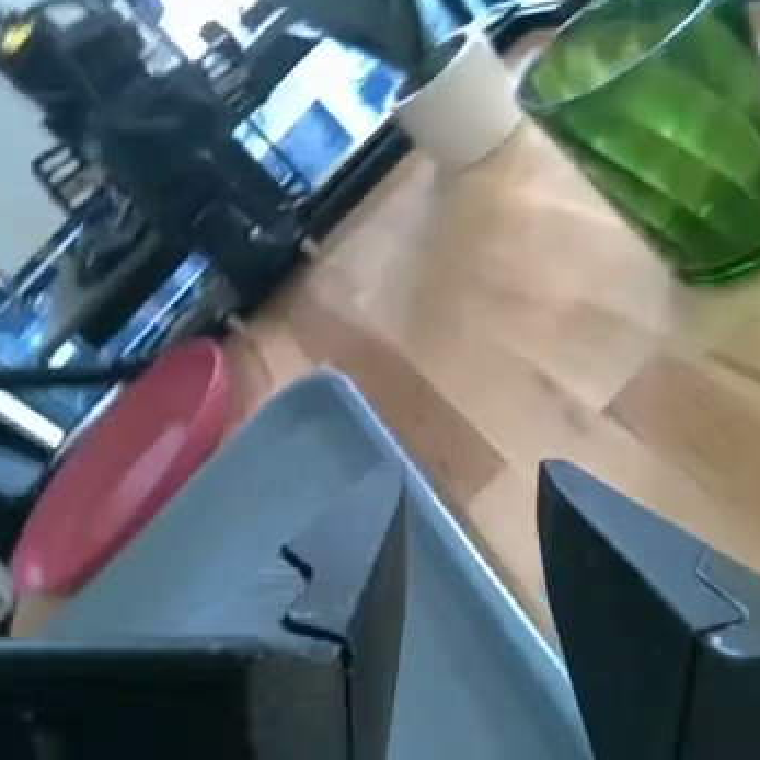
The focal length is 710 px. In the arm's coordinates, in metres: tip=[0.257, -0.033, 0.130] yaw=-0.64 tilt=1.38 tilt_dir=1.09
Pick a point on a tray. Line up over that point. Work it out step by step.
Tray: at (482, 701)
Spot straight below the gripper: right of the picture
Offset right in the picture ≈ -0.096 m
Offset up in the picture ≈ 0.062 m
Picture right, in the arm's axes = (cos(yaw), sin(yaw)) = (cos(-0.64), sin(-0.64)) = (0.802, -0.597)
Picture up, in the arm's axes = (-sin(yaw), cos(yaw)) = (0.597, 0.802)
Move = offset right × picture right + offset up × picture up = -0.096 × (0.802, -0.597) + 0.062 × (0.597, 0.802) = (-0.040, 0.107) m
Goal = tip + move = (0.257, -0.033) + (-0.040, 0.107) = (0.217, 0.074) m
Distance to move = √((-0.040)² + 0.107²) = 0.114 m
Lined up already (within 0.02 m)? 0.114 ≥ 0.02, so no
